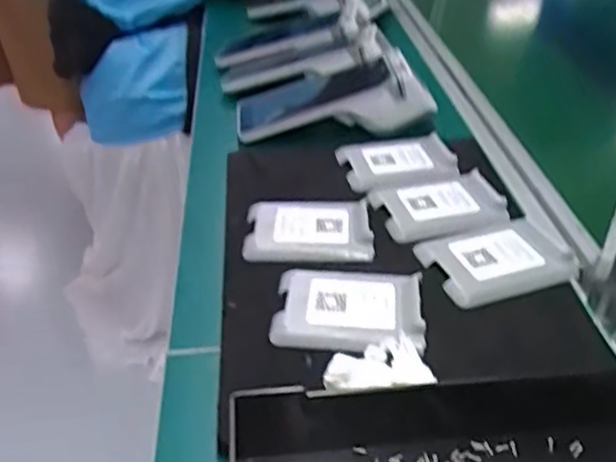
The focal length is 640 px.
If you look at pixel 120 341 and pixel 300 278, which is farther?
pixel 120 341

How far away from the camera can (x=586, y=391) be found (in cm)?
35.5

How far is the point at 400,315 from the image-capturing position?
436 mm

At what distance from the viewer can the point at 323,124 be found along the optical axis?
66.8 cm

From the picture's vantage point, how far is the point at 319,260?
495 mm

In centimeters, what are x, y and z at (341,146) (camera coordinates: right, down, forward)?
(3.4, -8.5, 64.9)

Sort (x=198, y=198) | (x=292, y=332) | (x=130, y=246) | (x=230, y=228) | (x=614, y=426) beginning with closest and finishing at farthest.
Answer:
(x=614, y=426), (x=292, y=332), (x=230, y=228), (x=198, y=198), (x=130, y=246)

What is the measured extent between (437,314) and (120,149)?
90.2 cm

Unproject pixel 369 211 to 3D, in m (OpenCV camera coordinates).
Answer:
(0.051, -0.016, 0.539)

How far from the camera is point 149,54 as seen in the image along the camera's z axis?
3.697ft

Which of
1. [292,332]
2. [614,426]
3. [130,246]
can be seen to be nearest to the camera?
[614,426]

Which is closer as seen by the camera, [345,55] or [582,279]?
[582,279]

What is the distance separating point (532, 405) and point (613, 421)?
0.049 m

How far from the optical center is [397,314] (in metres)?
0.439

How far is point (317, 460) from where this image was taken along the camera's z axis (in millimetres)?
362

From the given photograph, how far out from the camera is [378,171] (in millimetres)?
626

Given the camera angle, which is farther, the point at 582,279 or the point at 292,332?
the point at 582,279

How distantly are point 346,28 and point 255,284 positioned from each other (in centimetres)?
53.2

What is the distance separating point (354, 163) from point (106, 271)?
1138mm

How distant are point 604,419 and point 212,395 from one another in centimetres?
23.1

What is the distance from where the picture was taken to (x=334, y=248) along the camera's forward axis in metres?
0.507

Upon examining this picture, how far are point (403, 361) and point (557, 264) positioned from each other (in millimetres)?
165

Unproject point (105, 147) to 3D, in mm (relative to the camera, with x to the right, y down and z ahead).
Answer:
(-385, -158, 1226)
